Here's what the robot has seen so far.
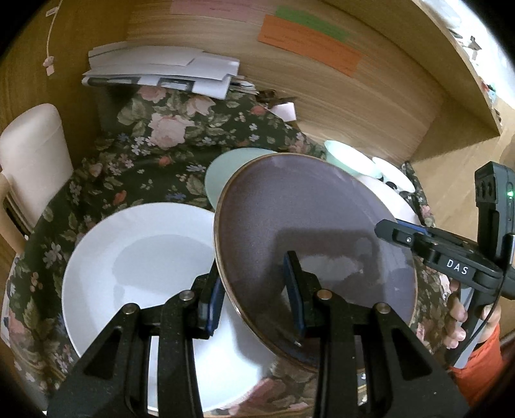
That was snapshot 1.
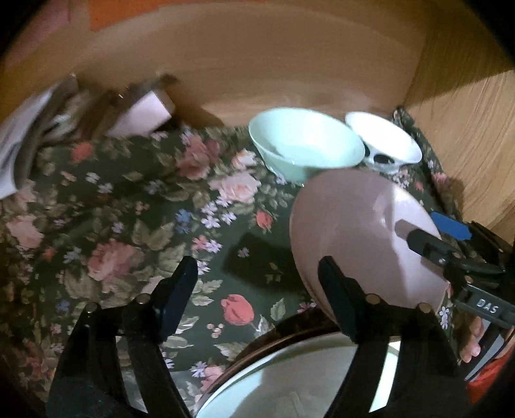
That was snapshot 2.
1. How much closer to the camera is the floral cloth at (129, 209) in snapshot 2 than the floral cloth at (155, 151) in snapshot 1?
2.3 inches
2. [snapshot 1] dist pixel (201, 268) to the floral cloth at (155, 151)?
7.1 inches
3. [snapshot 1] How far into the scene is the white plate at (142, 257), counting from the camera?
6.4 inches
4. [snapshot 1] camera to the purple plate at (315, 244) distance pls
6.2 inches
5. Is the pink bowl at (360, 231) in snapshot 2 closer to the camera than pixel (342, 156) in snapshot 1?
yes
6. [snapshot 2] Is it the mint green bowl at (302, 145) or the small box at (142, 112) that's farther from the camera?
the mint green bowl
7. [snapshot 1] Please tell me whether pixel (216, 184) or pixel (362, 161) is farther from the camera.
pixel (362, 161)
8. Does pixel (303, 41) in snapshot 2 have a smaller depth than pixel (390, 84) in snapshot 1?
yes
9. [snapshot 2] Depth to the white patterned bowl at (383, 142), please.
11.7 inches
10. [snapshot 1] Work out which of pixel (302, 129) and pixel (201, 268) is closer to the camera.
pixel (201, 268)
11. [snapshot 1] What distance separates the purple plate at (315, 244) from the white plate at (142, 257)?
6.3 inches
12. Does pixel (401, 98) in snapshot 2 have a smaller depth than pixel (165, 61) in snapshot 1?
no
